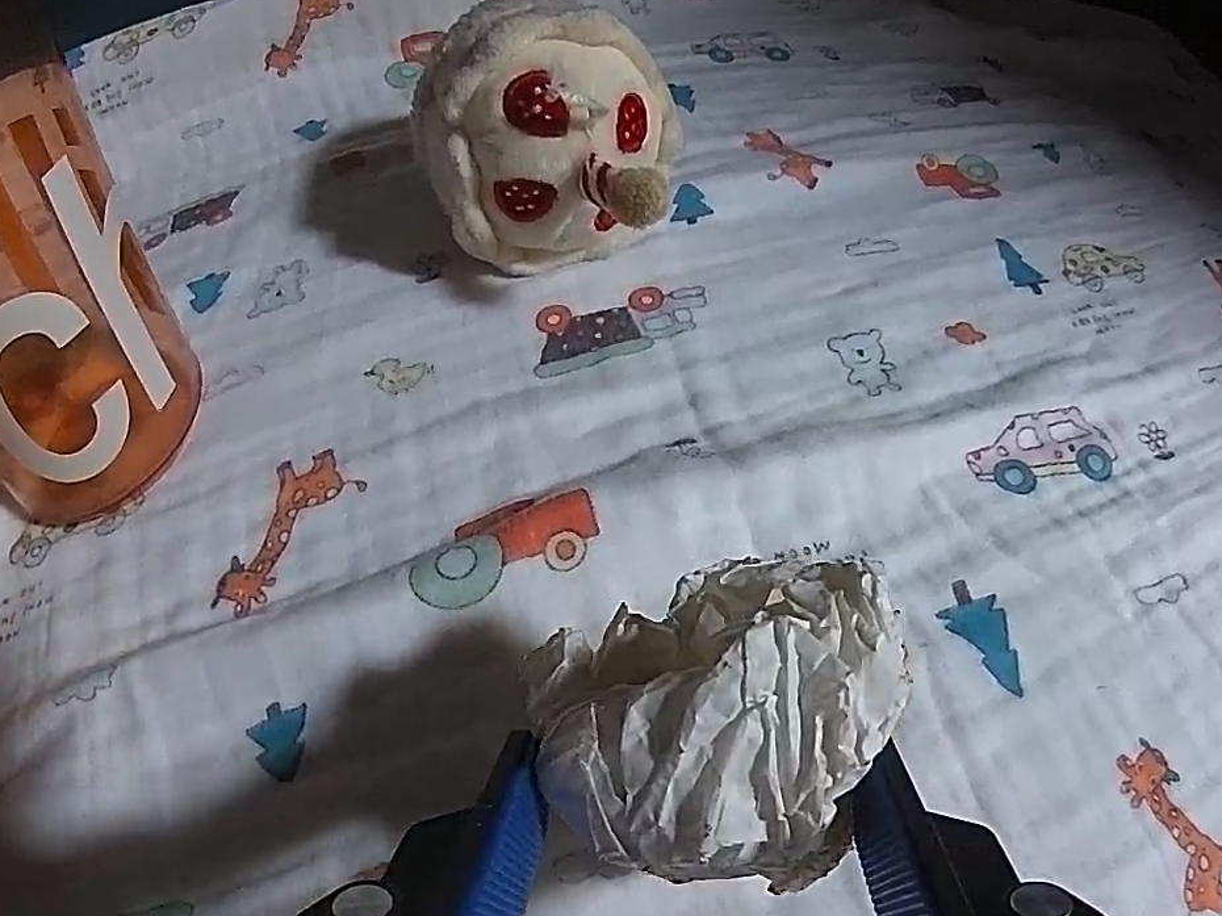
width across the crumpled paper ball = 5.1 cm
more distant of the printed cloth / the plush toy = the printed cloth
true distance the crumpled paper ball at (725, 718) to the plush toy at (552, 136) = 17.2 cm
